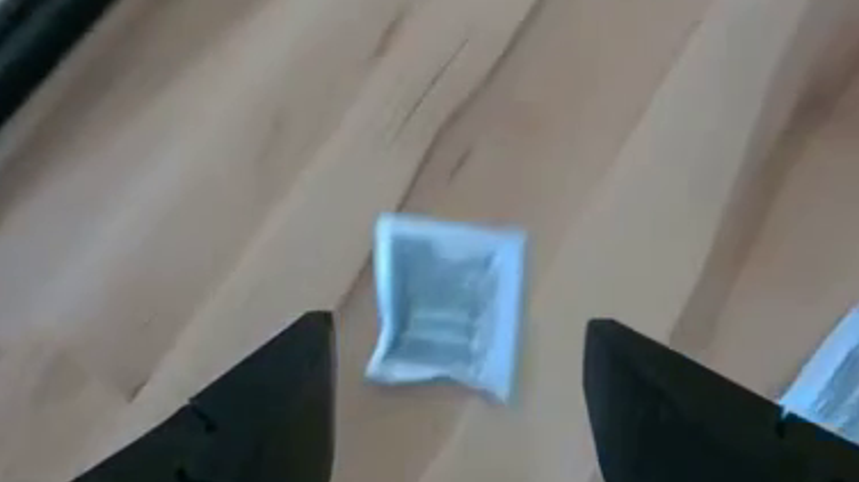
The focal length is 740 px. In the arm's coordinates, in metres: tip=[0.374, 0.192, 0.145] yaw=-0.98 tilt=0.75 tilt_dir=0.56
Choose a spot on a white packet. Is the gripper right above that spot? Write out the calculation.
White packet: pixel (448, 266)
Spot straight below the gripper: (425, 445)
Error right in the image ~ 0.008 m
Error up in the image ~ 0.057 m
Image right, in the arm's axes = (cos(yaw), sin(yaw)) = (cos(-0.98), sin(-0.98)) = (0.557, -0.830)
Image up, in the arm's axes = (-sin(yaw), cos(yaw)) = (0.830, 0.557)
Move = error right * image right + error up * image up = 0.008 * (0.557, -0.830) + 0.057 * (0.830, 0.557) = (0.052, 0.025) m
New position = tip + move = (0.374, 0.192) + (0.052, 0.025) = (0.426, 0.217) m
Distance to move = sqrt(0.052**2 + 0.025**2) = 0.058 m
Lined up (within 0.02 m)? 0.058 >= 0.02, so no
